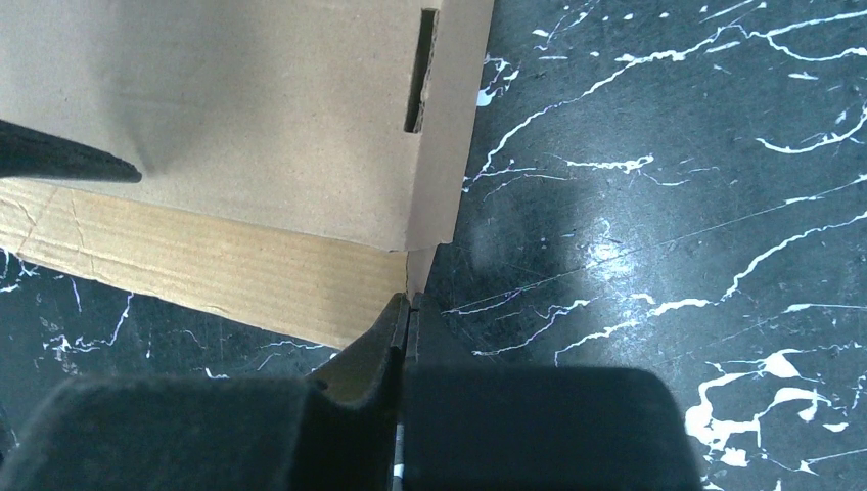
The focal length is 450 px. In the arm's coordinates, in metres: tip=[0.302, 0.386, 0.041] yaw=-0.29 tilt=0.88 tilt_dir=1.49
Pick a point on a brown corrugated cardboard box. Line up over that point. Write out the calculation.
Brown corrugated cardboard box: at (284, 109)
Going straight down, the gripper lands at: (424, 295)
Error right in the picture ≈ -0.024 m
Error up in the picture ≈ 0.056 m
Picture right, in the arm's axes = (cos(yaw), sin(yaw)) = (cos(-0.29), sin(-0.29)) = (0.958, -0.286)
Picture up, in the arm's axes = (-sin(yaw), cos(yaw)) = (0.286, 0.958)
Move = error right × picture right + error up × picture up = -0.024 × (0.958, -0.286) + 0.056 × (0.286, 0.958) = (-0.007, 0.061) m
Target = tip + move = (0.302, 0.386) + (-0.007, 0.061) = (0.295, 0.447) m
Distance to move = √((-0.007)² + 0.061²) = 0.061 m
Lined up before the move (within 0.02 m)? 0.061 ≥ 0.02, so no
